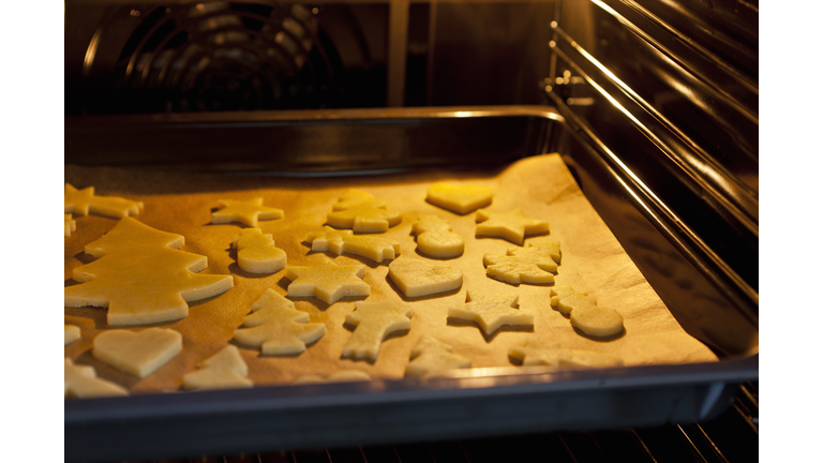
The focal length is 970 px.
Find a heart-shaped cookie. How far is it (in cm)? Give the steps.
Location: (137, 349)
Edge pixels: (91, 352), (182, 347)
Apparent size = sqrt((182 - 91)^2 + (352 - 347)^2) = 91 px
Physical size: about 4.6 cm
Distance from the camera = focal length * physical size / apparent size = 970 * 4.6 / 91 = 49.0 cm
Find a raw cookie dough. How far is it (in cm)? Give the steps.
Location: (143, 275)
Edge pixels: (72, 275), (233, 280)
Apparent size = sqrt((233 - 72)^2 + (280 - 275)^2) = 161 px
Physical size: about 9.2 cm
Distance from the camera = focal length * physical size / apparent size = 970 * 9.2 / 161 = 55.4 cm
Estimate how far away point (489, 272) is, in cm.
58.1
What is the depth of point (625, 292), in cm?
56.1
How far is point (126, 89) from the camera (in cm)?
72.5
